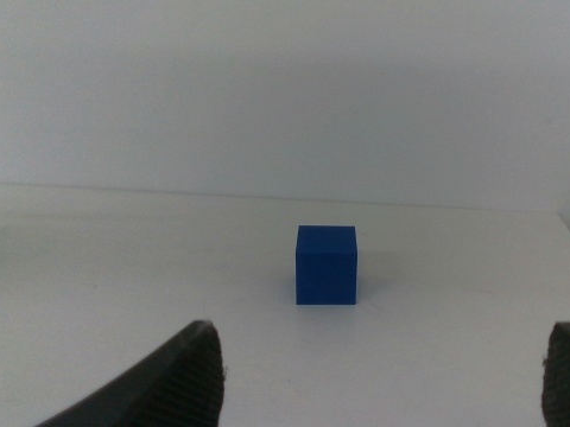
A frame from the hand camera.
Query: Tell me whether the jaws would still fall short of the blue cube once pushed 12 centimeters along their axis.
Result: yes
Query: Relative to my fingertips, how far to the side is the blue cube? Roughly is fine. Tell me briefly.
Result: Looks like 3 centimeters left.
